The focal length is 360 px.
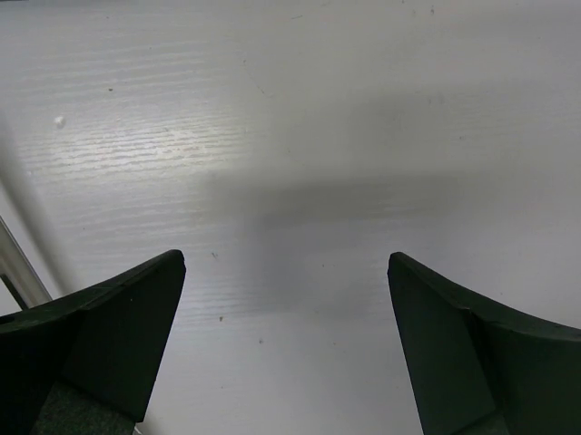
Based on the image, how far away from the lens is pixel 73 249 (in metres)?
0.200

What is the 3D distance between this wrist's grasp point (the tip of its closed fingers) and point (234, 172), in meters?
0.070

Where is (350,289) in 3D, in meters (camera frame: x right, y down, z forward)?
(0.031, 0.045, 0.215)

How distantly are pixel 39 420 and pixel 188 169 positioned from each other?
0.140 meters

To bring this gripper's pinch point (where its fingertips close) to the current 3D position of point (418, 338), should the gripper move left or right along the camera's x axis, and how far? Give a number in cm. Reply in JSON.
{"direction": "right", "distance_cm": 4.4}

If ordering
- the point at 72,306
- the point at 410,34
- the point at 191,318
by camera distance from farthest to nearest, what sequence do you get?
the point at 191,318, the point at 410,34, the point at 72,306

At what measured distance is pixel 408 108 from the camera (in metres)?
0.196

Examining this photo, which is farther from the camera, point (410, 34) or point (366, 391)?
point (366, 391)

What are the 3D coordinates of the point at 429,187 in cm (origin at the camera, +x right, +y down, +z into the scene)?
(7.6, -1.6, 20.5)

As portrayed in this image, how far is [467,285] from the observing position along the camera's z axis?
0.718ft

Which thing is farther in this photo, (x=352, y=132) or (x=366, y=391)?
(x=366, y=391)

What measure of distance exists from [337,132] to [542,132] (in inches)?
4.71

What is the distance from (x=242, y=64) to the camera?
7.32 inches

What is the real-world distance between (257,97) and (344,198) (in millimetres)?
73

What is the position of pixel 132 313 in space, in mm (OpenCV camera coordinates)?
(-50, 29, 106)

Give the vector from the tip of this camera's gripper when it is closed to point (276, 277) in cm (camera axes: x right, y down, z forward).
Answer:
(-0.7, 1.8, 6.1)

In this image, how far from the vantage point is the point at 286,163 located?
0.198 meters

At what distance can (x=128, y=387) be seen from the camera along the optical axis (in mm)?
104

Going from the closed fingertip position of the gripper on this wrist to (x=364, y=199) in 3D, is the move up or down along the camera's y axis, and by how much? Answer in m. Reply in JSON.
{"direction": "up", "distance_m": 0.028}

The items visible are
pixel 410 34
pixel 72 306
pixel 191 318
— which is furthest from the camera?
pixel 191 318

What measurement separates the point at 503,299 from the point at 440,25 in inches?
6.57

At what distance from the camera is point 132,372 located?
105mm

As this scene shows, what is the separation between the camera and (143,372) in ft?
0.373

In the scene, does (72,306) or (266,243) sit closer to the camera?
(72,306)

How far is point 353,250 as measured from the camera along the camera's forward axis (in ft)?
0.689

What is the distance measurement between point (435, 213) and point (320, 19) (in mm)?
125

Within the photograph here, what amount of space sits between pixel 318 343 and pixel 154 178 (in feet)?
0.450
